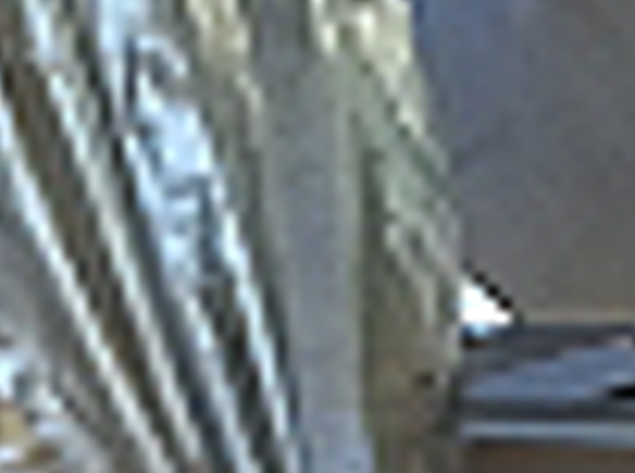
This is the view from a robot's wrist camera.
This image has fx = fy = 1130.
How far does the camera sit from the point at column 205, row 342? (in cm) Estimated at 13.2 centimeters.
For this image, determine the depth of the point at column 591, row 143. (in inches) I'd estimate 23.9 inches.
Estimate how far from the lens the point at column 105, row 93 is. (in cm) Depth: 13.9 centimeters.
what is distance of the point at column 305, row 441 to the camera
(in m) It's about 0.132 meters away.
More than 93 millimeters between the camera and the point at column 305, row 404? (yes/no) Yes.
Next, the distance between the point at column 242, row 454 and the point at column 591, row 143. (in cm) The distance is about 50.3 centimeters.
